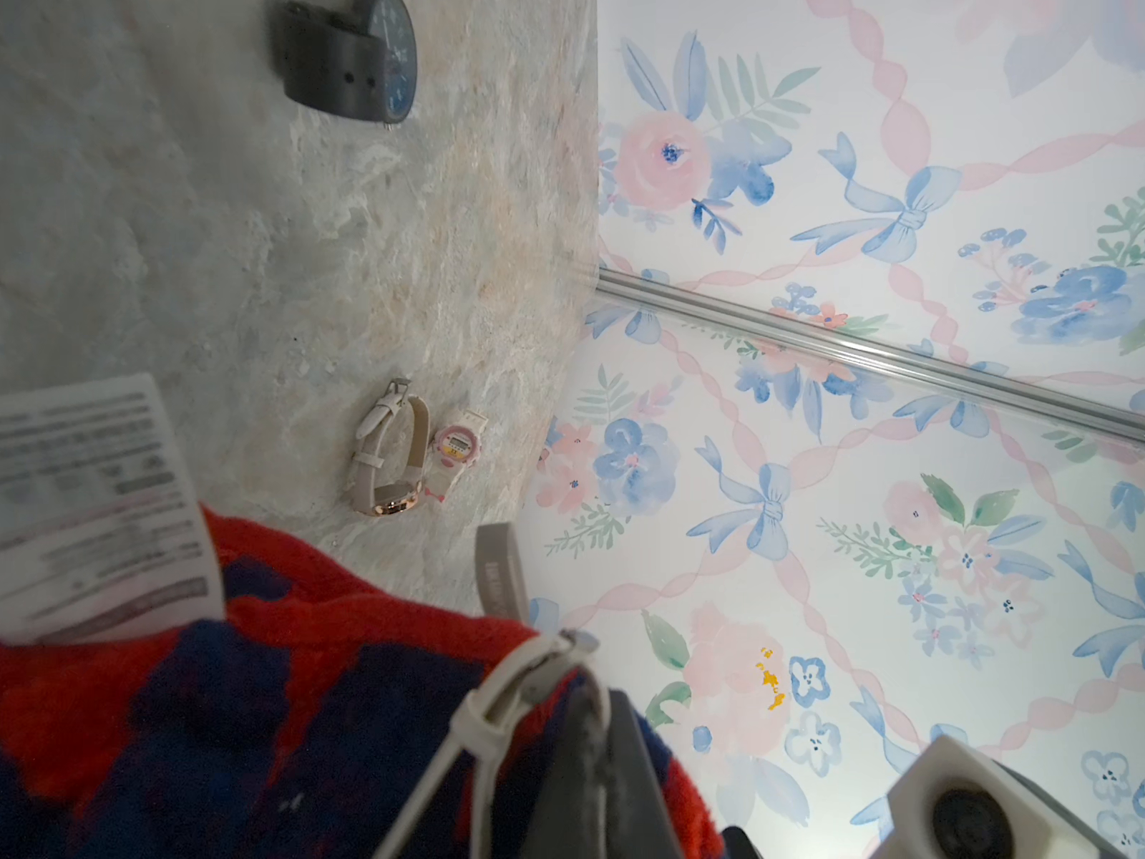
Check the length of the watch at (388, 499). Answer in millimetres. Around 71 mm long.
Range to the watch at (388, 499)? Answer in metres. I'd estimate 0.261 m.
